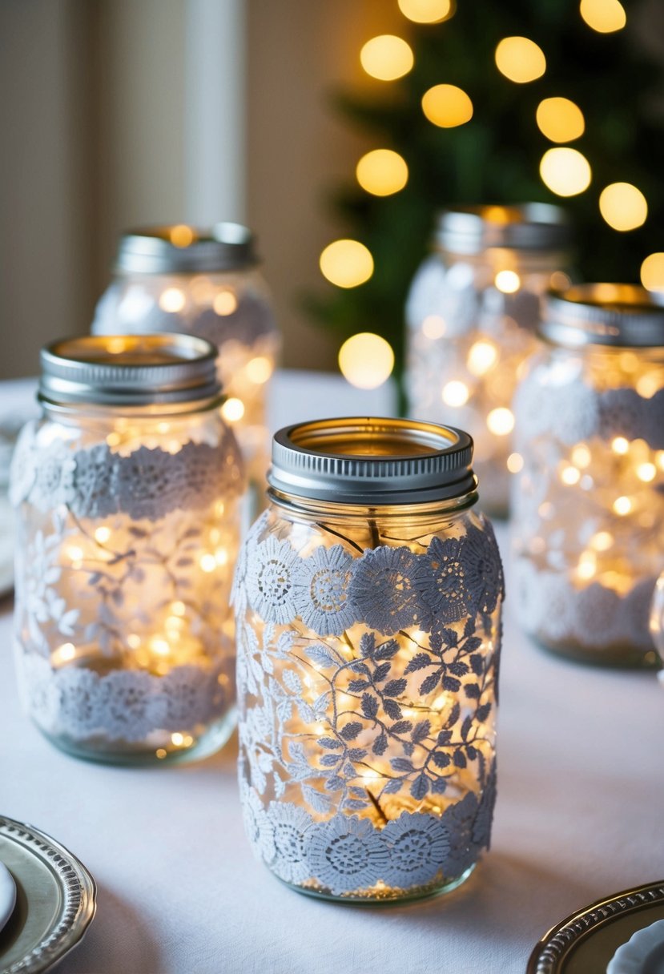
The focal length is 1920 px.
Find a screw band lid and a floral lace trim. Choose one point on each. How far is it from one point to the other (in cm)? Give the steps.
Screw band lid: at (371, 460), depth ≈ 66.7 cm
Floral lace trim: at (370, 582), depth ≈ 67.0 cm
Offset in the image plane ≈ 4.2 cm
Depth offset = 67.0 - 66.7 = 0.3 cm
Total distance = √(offset in the image plane² + depth offset²) = √(4.2² + 0.3²) = 4.2 cm
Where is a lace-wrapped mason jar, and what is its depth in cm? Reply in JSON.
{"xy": [370, 661], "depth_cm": 67.7}
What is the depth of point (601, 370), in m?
0.907
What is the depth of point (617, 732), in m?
0.855
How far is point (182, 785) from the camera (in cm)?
78.8
